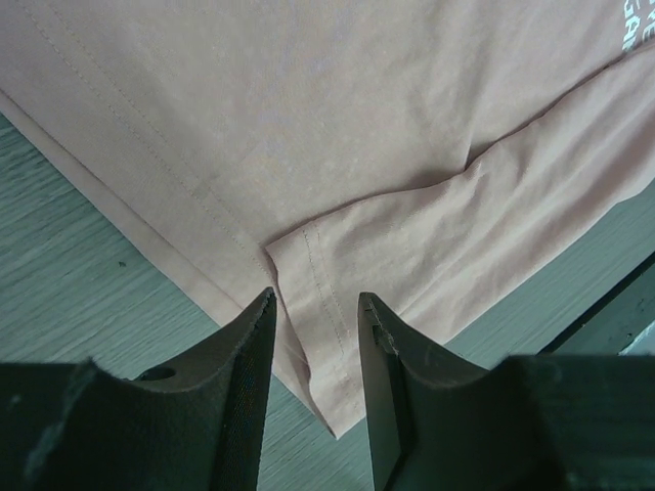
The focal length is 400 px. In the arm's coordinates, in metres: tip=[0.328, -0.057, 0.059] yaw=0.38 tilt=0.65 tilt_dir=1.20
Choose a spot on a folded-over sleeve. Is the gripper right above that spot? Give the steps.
Folded-over sleeve: pixel (442, 250)
Where the gripper would land: (277, 254)
Gap right in the picture ≈ 0.088 m
Gap up in the picture ≈ -0.011 m
Picture right, in the arm's axes = (cos(yaw), sin(yaw)) = (cos(0.38), sin(0.38)) = (0.929, 0.371)
Picture up, in the arm's axes = (-sin(yaw), cos(yaw)) = (-0.371, 0.929)
Move = gap right × picture right + gap up × picture up = 0.088 × (0.929, 0.371) + (-0.011) × (-0.371, 0.929) = (0.086, 0.022) m
Target = tip + move = (0.328, -0.057) + (0.086, 0.022) = (0.414, -0.035) m
Distance to move = √(0.086² + 0.022²) = 0.089 m
Lined up (within 0.02 m)? 0.089 ≥ 0.02, so no
